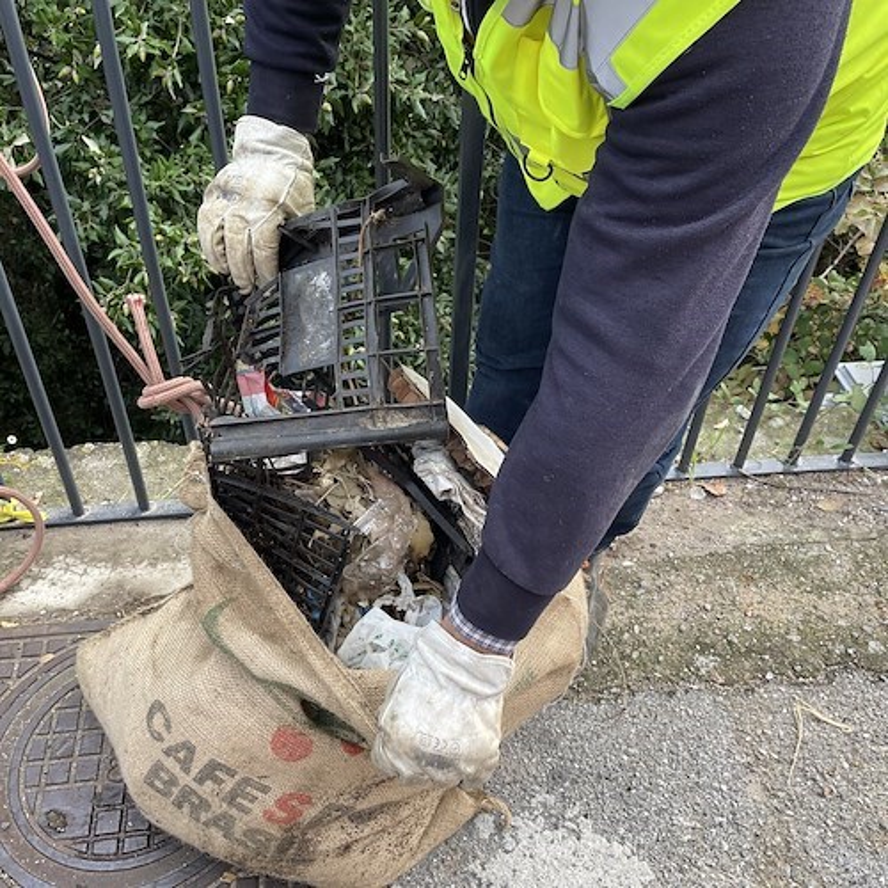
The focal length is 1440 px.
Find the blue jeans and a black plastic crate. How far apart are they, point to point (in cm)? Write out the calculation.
Blue jeans: at (537, 295), depth ≈ 181.3 cm
Black plastic crate: at (333, 333), depth ≈ 160.6 cm
Difference in the image plane ≈ 25.0 cm
Depth difference = 181.3 - 160.6 = 20.7 cm
Total distance = sqrt(difference in the image plane^2 + depth difference^2) = sqrt(25.0^2 + 20.7^2) = 32.5 cm
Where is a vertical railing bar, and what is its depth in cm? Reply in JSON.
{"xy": [464, 245], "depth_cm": 195.9}
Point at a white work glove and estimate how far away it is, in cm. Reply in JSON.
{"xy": [254, 201], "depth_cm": 175.0}
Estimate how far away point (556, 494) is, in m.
1.38
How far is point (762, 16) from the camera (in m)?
1.19
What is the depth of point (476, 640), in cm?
149.7
